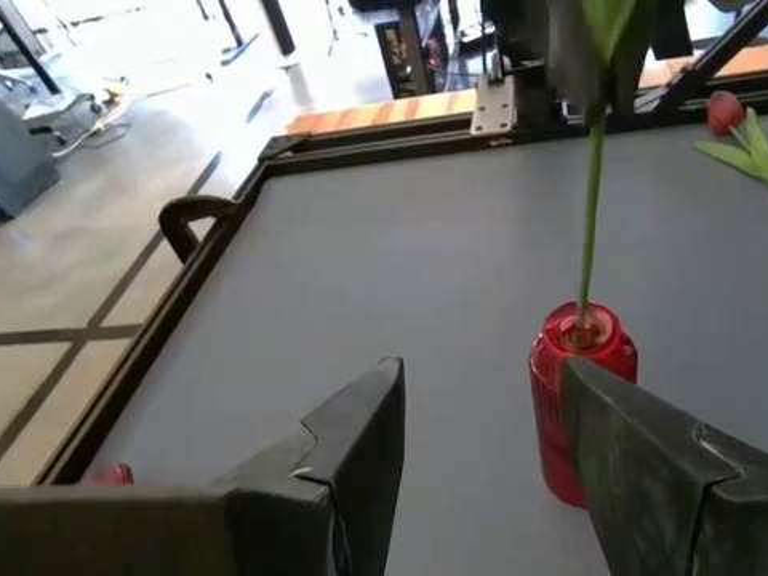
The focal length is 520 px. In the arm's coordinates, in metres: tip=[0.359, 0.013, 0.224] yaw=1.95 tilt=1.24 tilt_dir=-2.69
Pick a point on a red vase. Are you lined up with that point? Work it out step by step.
Red vase: pixel (612, 351)
Where the gripper would land if lowered straight down: below the picture
Error right in the picture: about 0.051 m
Error up in the picture: about 0.088 m
Picture right, in the arm's axes = (cos(yaw), sin(yaw)) = (cos(1.95), sin(1.95)) = (-0.370, 0.929)
Picture up, in the arm's axes = (-sin(yaw), cos(yaw)) = (-0.929, -0.370)
Move = error right * picture right + error up * picture up = 0.051 * (-0.370, 0.929) + 0.088 * (-0.929, -0.370) = (-0.101, 0.015) m
Goal = tip + move = (0.359, 0.013) + (-0.101, 0.015) = (0.258, 0.028) m
Length of the move = sqrt((-0.101)^2 + 0.015^2) = 0.102 m
Lined up (within 0.02 m)? 0.102 >= 0.02, so no
